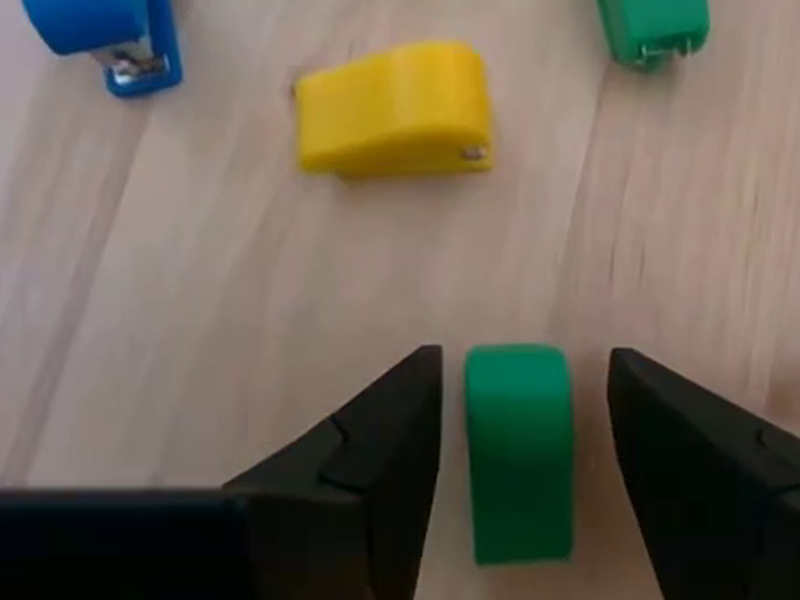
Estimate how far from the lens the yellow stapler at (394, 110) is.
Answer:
10cm.
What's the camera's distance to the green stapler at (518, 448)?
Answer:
9cm.
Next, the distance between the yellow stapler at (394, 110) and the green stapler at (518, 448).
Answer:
6cm.
